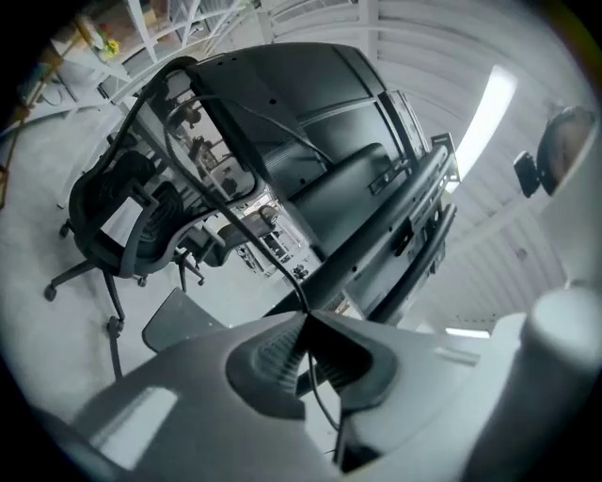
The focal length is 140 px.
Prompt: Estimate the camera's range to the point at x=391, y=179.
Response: 31.4 centimetres

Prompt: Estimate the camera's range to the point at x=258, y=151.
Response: 20.0 centimetres

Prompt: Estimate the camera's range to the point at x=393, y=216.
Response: 21.6 centimetres

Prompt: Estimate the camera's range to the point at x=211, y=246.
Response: 90.1 centimetres

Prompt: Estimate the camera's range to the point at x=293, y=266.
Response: 434.8 centimetres

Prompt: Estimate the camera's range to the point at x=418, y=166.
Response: 26.6 centimetres

